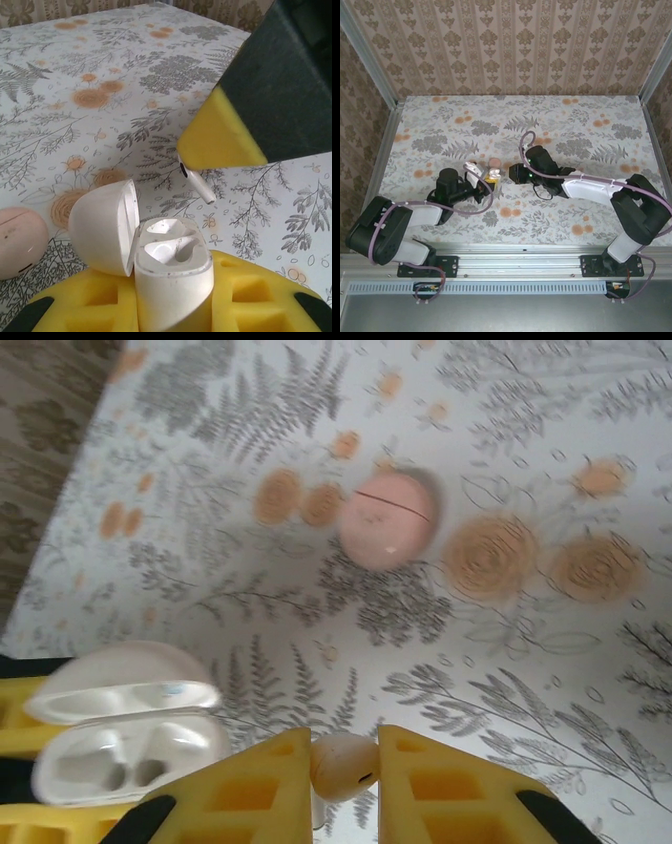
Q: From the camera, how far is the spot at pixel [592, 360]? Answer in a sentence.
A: The z-distance from the camera to the spot at pixel [592, 360] is 18.1 centimeters.
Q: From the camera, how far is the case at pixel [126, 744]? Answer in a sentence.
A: The z-distance from the camera to the case at pixel [126, 744] is 10.9 centimeters.
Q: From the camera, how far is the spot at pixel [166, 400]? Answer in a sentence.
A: The z-distance from the camera to the spot at pixel [166, 400] is 39.6 centimeters.
